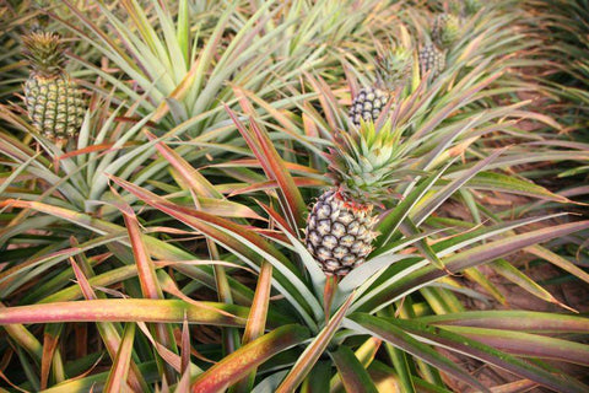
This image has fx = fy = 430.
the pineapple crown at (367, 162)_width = 0.144 metres.
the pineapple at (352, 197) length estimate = 0.266 metres.
